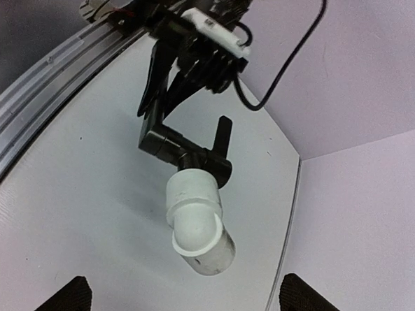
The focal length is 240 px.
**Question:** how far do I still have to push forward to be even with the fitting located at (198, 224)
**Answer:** Roughly 0.042 m

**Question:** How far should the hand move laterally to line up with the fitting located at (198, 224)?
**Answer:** 0.005 m to the right

